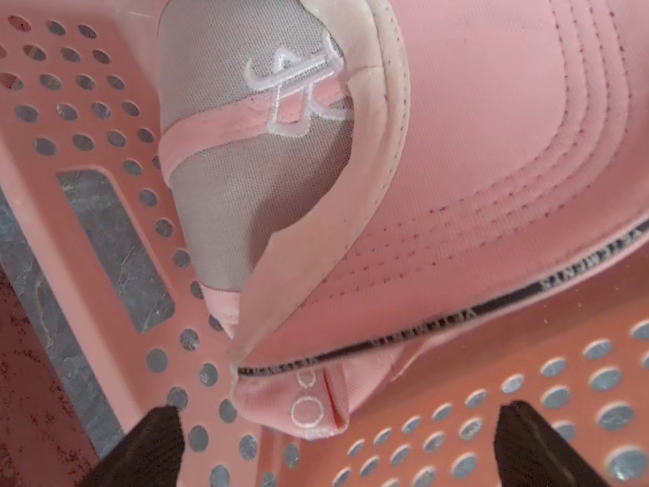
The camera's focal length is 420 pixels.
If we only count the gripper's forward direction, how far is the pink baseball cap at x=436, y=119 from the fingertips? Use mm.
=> Around 67 mm.
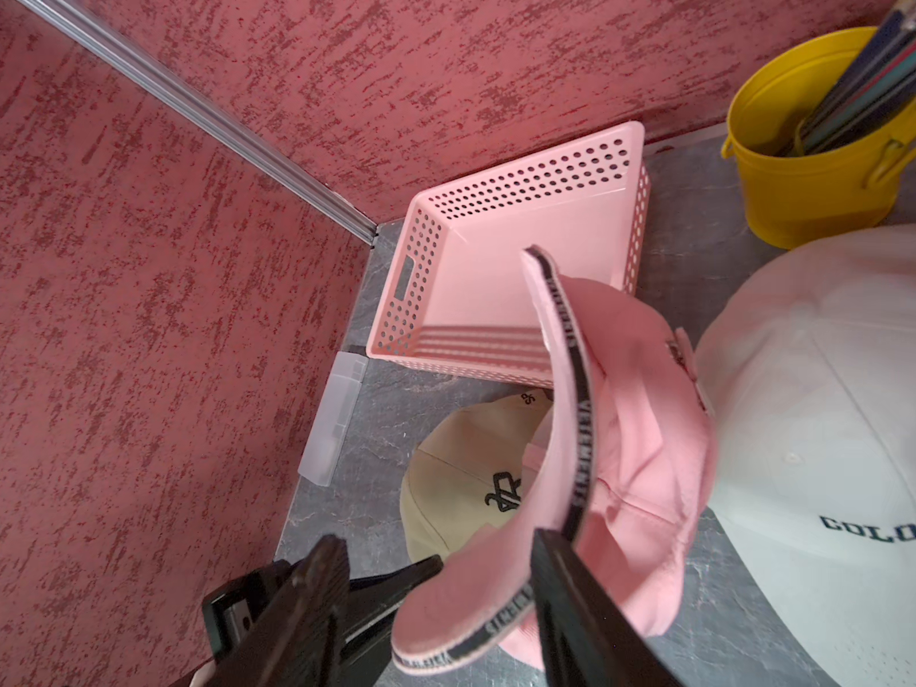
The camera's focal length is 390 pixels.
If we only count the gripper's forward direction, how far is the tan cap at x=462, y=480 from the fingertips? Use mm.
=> Around 209 mm.
